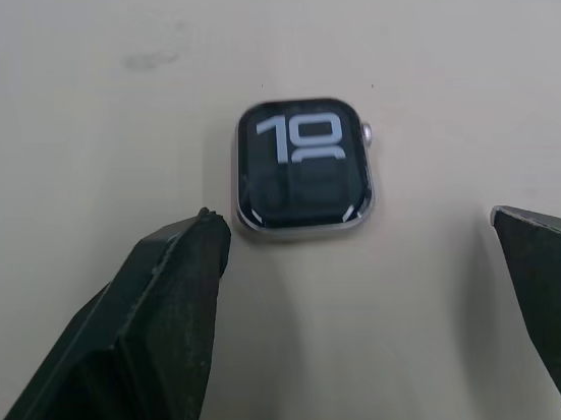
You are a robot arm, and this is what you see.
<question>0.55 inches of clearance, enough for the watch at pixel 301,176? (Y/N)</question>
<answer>N.</answer>
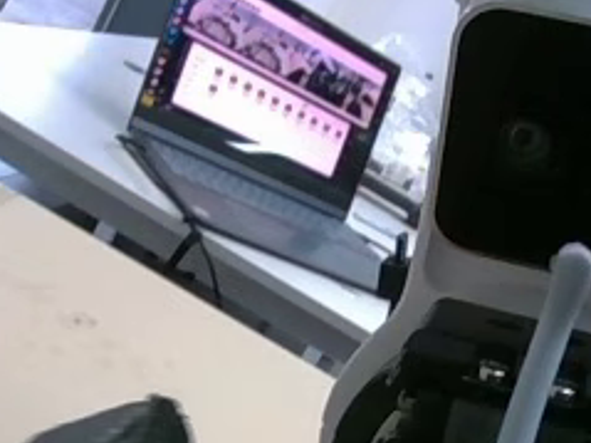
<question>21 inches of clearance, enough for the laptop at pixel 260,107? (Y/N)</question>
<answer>Y.</answer>
